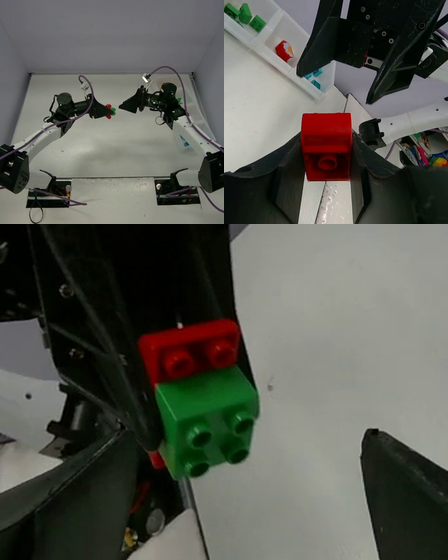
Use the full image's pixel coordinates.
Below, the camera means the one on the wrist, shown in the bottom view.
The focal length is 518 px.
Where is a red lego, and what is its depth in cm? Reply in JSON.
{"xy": [189, 350], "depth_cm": 17.6}
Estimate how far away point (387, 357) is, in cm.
47.9
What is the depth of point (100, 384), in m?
0.22
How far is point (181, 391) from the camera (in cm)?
17.5
